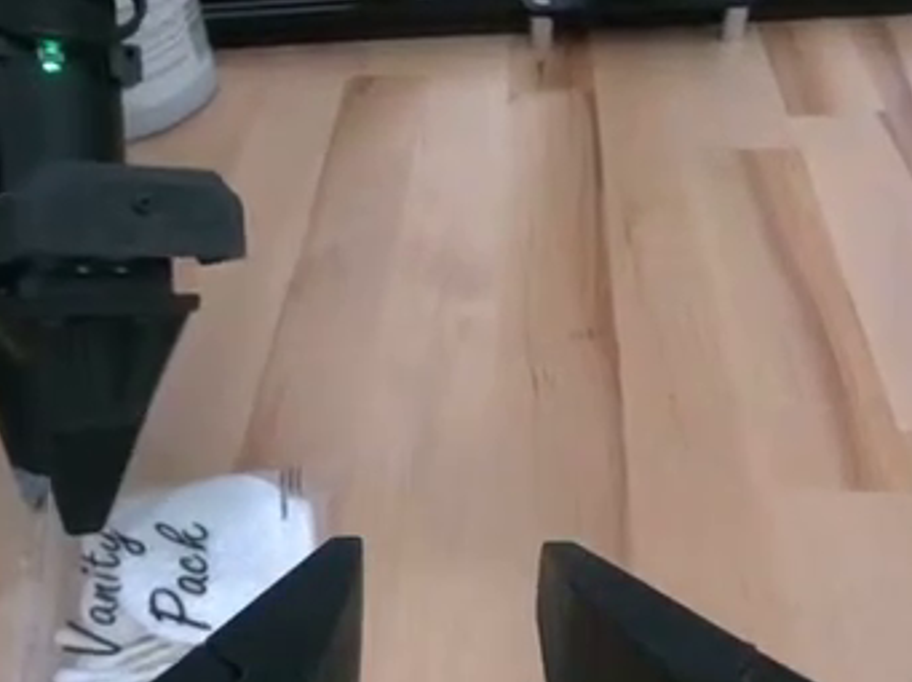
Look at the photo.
Does reaching the white cylinder mean moving the hand left or right?
Answer: Left.
Looking at the wrist feed, should the fingers be moved up or down to point at the white cylinder?
Answer: Up.
Along the gripper's axis, how far is the white cylinder ahead of the jaws?
Answer: Approximately 0.407 meters.
